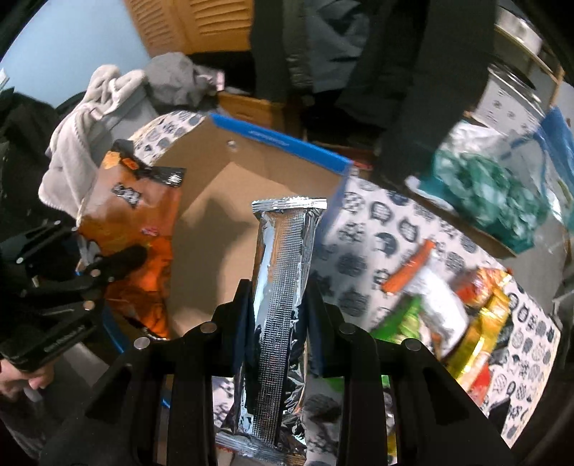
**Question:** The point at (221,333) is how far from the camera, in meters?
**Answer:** Its depth is about 0.077 meters.

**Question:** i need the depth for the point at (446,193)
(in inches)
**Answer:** The depth is 12.4 inches.

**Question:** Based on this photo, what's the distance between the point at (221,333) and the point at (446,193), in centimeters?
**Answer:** I get 42.3 centimeters.

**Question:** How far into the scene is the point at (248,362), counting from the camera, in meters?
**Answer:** Somewhere near 0.085 meters.

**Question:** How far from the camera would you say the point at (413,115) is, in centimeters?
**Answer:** Approximately 27.2 centimeters.

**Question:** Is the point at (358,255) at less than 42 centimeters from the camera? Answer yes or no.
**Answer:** yes

